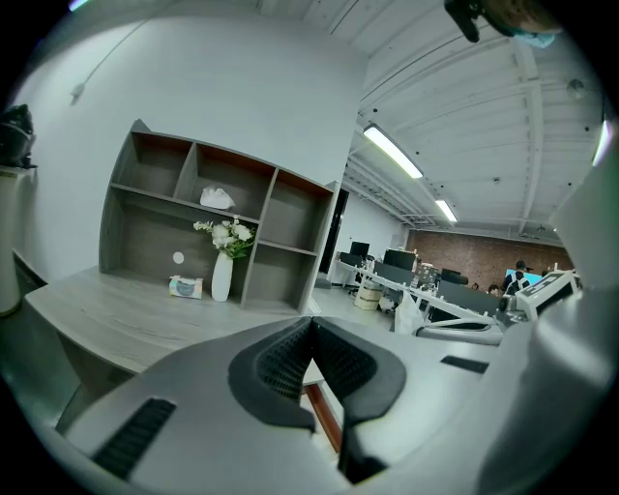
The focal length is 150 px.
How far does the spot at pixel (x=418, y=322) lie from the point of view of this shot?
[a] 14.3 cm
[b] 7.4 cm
[a]
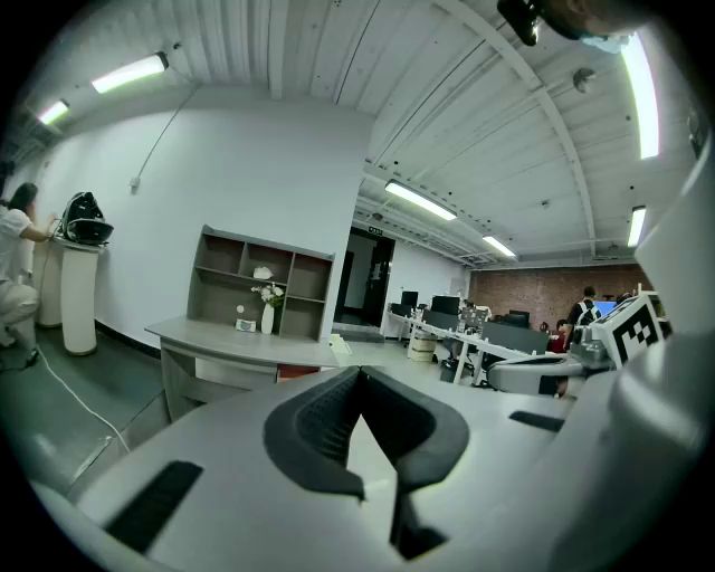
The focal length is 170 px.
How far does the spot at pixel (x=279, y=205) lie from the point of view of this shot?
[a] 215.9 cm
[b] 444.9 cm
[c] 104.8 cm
[c]
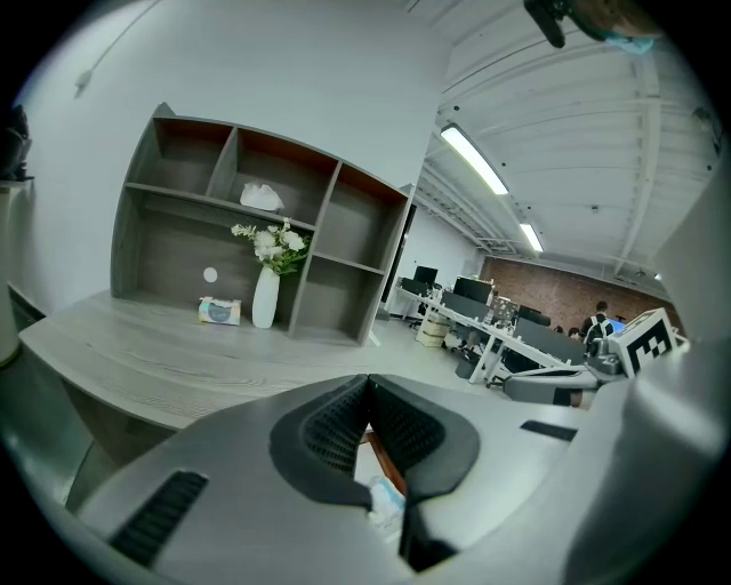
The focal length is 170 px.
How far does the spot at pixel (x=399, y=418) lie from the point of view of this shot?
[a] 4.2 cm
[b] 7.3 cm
[b]
